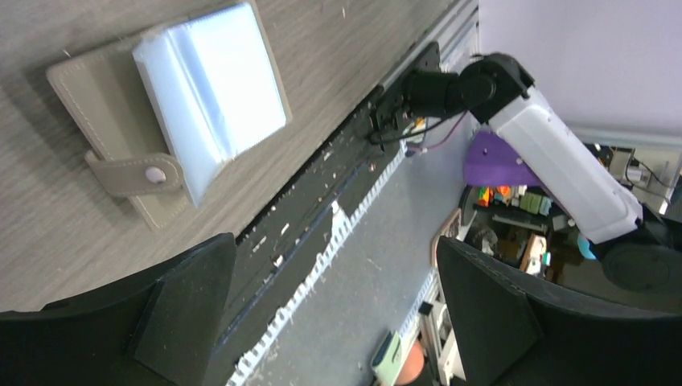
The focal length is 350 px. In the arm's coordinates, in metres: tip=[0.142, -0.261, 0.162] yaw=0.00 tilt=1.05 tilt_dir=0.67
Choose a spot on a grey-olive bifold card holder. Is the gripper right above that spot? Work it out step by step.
Grey-olive bifold card holder: at (174, 98)
Going straight down, the gripper lands at: (192, 192)
Gap right in the image ≈ 0.005 m, ignoring height (the point only appears left of the landing spot because of the viewpoint)
Gap up in the image ≈ 0.054 m
Image right, in the arm's axes = (cos(yaw), sin(yaw)) = (cos(0.00), sin(0.00)) = (1.000, 0.000)
Image up, in the arm's axes = (-sin(yaw), cos(yaw)) = (0.000, 1.000)
Move = gap right × image right + gap up × image up = 0.005 × (1.000, 0.000) + 0.054 × (0.000, 1.000) = (0.005, 0.054) m
Goal = tip + move = (0.142, -0.261) + (0.005, 0.054) = (0.147, -0.207) m
Length of the move = √(0.005² + 0.054²) = 0.054 m
Lined up (within 0.02 m)? 0.054 ≥ 0.02, so no
